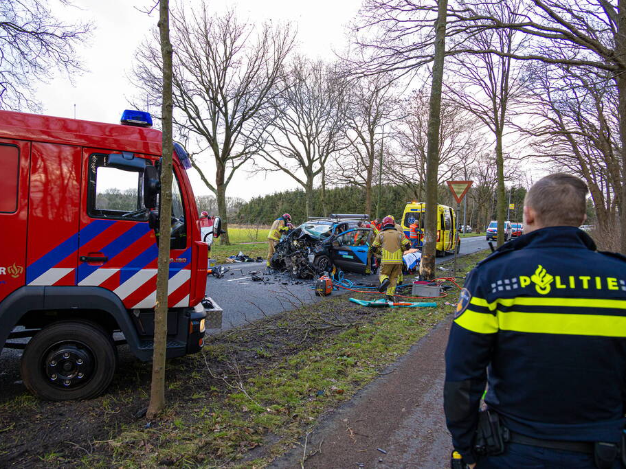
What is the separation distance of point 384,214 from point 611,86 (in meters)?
46.7

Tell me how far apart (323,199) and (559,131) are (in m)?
22.3

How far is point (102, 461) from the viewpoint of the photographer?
301cm

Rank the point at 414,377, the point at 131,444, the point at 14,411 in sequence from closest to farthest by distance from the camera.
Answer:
the point at 131,444 < the point at 14,411 < the point at 414,377

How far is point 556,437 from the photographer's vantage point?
1549 mm

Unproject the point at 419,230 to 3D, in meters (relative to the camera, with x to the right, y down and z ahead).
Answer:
(5.21, -0.20, 21.24)

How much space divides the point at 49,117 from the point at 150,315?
84.9 inches

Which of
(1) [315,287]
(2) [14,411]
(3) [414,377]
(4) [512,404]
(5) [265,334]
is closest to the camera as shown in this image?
(4) [512,404]

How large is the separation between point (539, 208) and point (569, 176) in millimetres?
189

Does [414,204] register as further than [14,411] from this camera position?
Yes

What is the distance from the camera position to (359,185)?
116 ft

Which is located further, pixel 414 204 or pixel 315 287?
pixel 414 204

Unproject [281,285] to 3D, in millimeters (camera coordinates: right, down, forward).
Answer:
(-873, 1397, 11800)

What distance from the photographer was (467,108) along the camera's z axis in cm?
2014

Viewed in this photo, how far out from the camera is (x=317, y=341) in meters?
6.36

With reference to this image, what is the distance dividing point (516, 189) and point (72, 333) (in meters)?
58.1

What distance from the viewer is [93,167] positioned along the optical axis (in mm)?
4161

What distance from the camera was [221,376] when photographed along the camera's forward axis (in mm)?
4746

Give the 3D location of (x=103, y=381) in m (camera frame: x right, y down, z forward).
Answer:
(-2.01, 1.41, 4.06)

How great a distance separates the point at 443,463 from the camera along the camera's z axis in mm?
3187

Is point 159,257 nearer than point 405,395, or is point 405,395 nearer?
point 159,257

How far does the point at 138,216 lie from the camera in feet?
14.3

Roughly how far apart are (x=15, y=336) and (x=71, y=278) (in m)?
0.76
